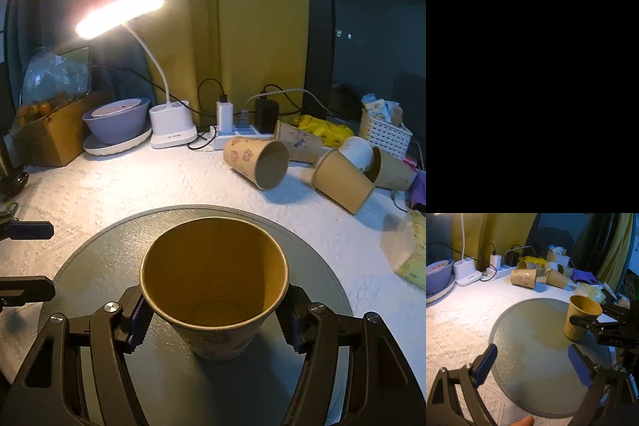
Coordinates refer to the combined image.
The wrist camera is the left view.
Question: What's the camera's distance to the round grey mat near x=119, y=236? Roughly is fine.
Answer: 22 cm

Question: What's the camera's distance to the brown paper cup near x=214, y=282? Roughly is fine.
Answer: 13 cm

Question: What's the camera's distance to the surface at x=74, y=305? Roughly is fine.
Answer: 15 cm

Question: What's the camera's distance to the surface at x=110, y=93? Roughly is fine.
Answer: 44 cm

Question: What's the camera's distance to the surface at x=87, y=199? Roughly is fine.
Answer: 28 cm

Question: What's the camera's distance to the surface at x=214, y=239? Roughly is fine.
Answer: 12 cm

